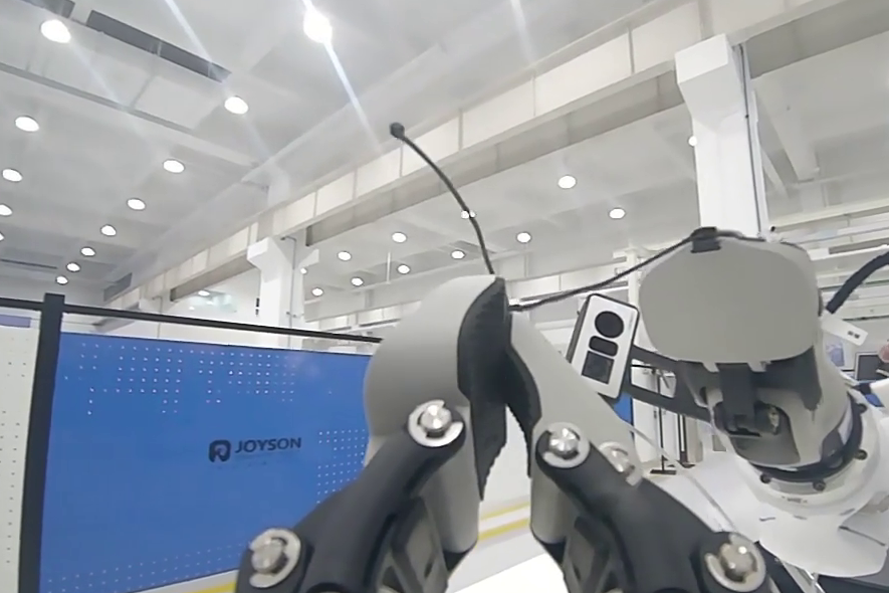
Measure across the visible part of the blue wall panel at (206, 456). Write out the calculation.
Physical size: about 90.8 cm
Edges: (197, 577), (215, 345)
Size in pixels = sqrt((215 - 197)^2 + (577 - 345)^2) = 233 px
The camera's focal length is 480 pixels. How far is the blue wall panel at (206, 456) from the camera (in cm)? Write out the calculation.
Depth = focal length * physical size / size in pixels = 480 * 90.8 / 233 = 187.1 cm
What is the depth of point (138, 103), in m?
4.44
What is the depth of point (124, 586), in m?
1.62
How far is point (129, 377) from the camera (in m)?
1.67
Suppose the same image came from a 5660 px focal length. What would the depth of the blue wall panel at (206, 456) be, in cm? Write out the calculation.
Depth = focal length * physical size / size in pixels = 5660 * 90.8 / 233 = 2205.7 cm
